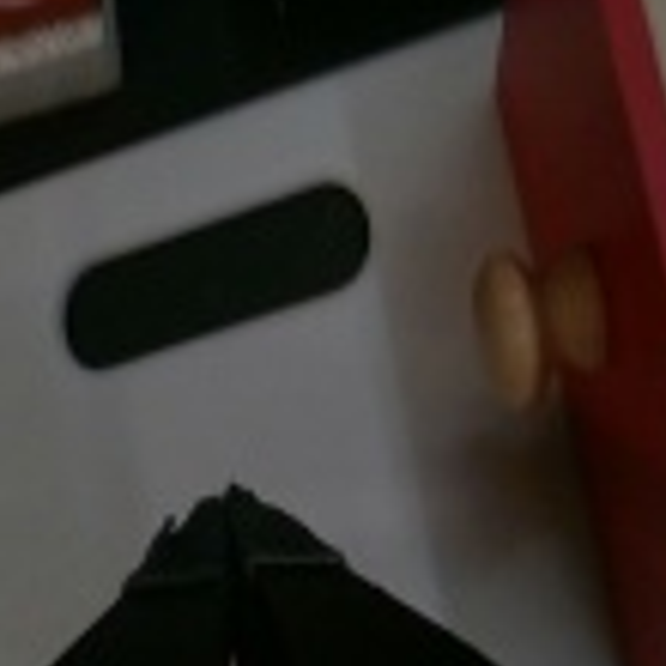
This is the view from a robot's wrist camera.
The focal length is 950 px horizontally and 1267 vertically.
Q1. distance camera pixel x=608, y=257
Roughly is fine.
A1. From where the picture was taken, pixel x=608, y=257 is about 185 mm away.

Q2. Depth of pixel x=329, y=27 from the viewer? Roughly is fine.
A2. Relative to the camera, pixel x=329, y=27 sits at a depth of 269 mm.

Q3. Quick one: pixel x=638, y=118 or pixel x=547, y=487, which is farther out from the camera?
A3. Of pixel x=547, y=487 and pixel x=638, y=118, the more remote from the camera is pixel x=547, y=487.

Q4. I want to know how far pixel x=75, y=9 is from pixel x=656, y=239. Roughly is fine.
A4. The direct distance between pixel x=75, y=9 and pixel x=656, y=239 works out to 156 mm.

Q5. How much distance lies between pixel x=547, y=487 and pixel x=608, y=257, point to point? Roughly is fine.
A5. The straight-line distance between pixel x=547, y=487 and pixel x=608, y=257 is 70 mm.

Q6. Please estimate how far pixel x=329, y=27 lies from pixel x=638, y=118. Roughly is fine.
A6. Going straight from pixel x=329, y=27 to pixel x=638, y=118 covers 126 mm.

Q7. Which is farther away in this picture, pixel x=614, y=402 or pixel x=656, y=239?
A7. For pixel x=614, y=402 versus pixel x=656, y=239, the deeper object is pixel x=614, y=402.

